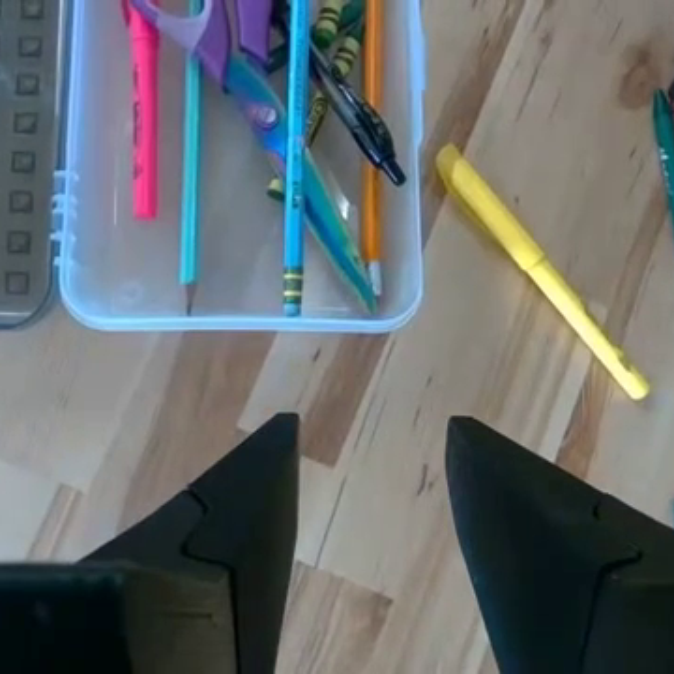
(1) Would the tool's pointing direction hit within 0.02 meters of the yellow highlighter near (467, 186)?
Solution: no
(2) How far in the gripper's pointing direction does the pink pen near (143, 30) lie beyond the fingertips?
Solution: 18.6 centimeters from the fingertips.
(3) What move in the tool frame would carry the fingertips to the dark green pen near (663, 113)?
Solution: In the end effector's own frame, reaching the dark green pen near (663, 113) takes a move of 14.5 centimeters to the right, 6.0 centimeters up and 20.2 centimeters forward.
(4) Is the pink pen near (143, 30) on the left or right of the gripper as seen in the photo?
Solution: Should be left.
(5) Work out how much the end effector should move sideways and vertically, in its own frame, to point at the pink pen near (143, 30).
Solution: To line the gripper up with the pink pen near (143, 30) in its own frame, it should move 8.9 centimeters to the left and 9.2 centimeters up.
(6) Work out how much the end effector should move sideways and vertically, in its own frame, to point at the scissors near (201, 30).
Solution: The in-plane displacement from the gripper axis to the scissors near (201, 30) amounts to 6.1 centimeters to the left and 9.0 centimeters up.
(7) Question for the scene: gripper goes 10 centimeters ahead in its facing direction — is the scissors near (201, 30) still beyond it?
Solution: yes
